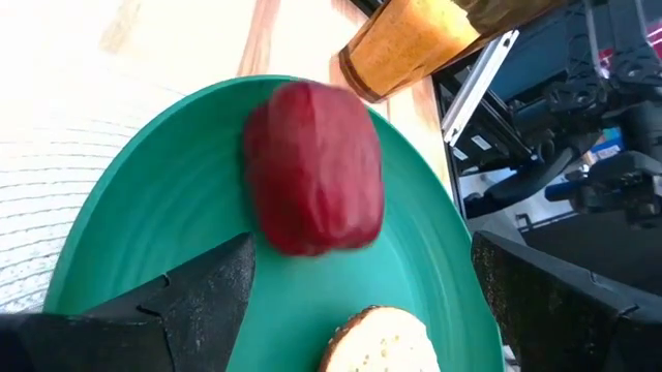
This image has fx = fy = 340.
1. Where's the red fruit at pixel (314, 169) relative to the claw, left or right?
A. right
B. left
B
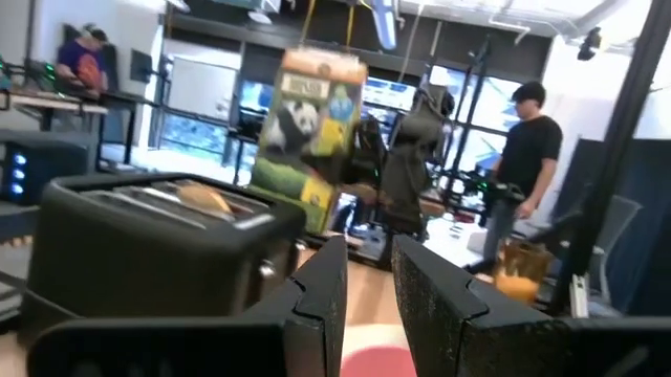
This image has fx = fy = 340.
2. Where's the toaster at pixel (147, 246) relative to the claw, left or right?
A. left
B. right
A
